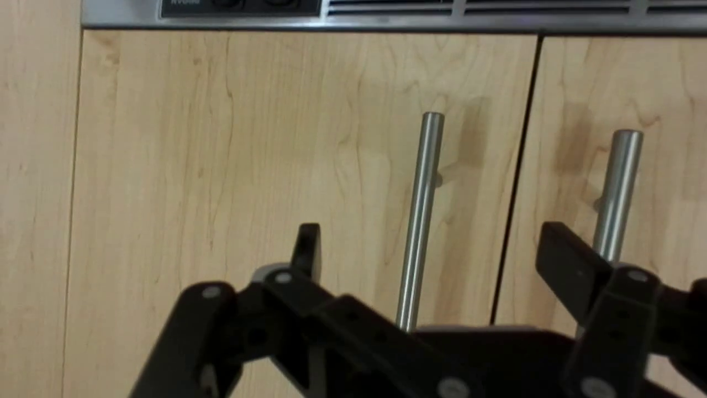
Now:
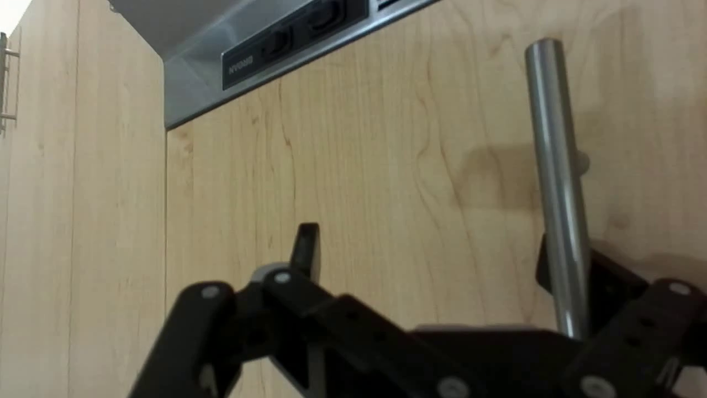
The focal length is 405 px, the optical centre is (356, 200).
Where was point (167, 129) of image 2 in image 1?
[83, 27]
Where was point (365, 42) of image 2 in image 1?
[313, 37]
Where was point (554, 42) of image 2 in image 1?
[440, 117]
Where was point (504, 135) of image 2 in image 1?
[399, 149]
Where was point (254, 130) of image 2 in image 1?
[195, 70]
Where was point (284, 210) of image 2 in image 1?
[218, 150]
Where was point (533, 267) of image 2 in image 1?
[396, 235]
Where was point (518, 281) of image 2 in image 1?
[386, 242]
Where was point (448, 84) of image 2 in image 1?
[371, 99]
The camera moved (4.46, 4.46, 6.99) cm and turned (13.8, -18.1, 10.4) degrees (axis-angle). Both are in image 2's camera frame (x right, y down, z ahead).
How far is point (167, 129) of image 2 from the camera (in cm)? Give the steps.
Match in image 1: (83, 27)
Lens distortion: small
With the camera's turn undone = (83, 27) rotated by (-13.8, 18.1, -10.4) degrees = (237, 180)
Parallax in x = 237 - 167 = 70 px
Pixels from centre = 237 - 356 = -119 px
Depth = (focal length * move right - pixels from centre * move ahead) / parallax = (405 * 4.46 - (-119) * 6.99) / 70 = (1806.3 - (-831.81)) / 70 = 2638.11 / 70 = 37.7 cm
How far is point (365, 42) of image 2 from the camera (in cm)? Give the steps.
Match in image 1: (313, 37)
Lens distortion: small
With the camera's turn undone = (313, 37) rotated by (-13.8, 18.1, -10.4) degrees = (422, 140)
Parallax in y = 140 - 42 = 98 px
Pixels from centre = 140 - 200 = -60 px
Depth = (focal length * move down - pixels from centre * move ahead) / parallax = (405 * 4.46 - (-60) * 6.99) / 98 = (1806.3 - (-419.4)) / 98 = 2225.7 / 98 = 22.7 cm
